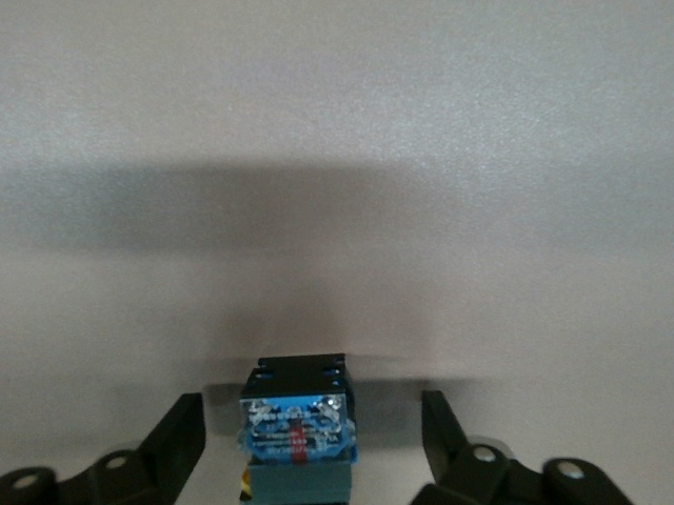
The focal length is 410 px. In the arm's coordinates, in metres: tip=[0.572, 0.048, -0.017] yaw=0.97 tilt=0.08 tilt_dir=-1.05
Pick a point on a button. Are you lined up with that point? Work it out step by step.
Button: at (299, 422)
Going straight down, the gripper lands at: (312, 402)
Offset right in the picture ~ 0.000 m
Offset up in the picture ~ 0.017 m (measured parallel to the ground, though from here the point appears below the landing spot)
Picture right, in the arm's axes = (cos(yaw), sin(yaw)) = (cos(0.97), sin(0.97)) = (0.565, 0.825)
Picture up, in the arm's axes = (-sin(yaw), cos(yaw)) = (-0.825, 0.565)
Move = offset right * picture right + offset up * picture up = 0.000 * (0.565, 0.825) + 0.017 * (-0.825, 0.565) = (-0.014, 0.010) m
Target = tip + move = (0.572, 0.048) + (-0.014, 0.010) = (0.558, 0.058) m
Distance to move = sqrt((-0.014)**2 + 0.010**2) = 0.017 m
Lined up (within 0.02 m)? 0.017 < 0.02, so yes
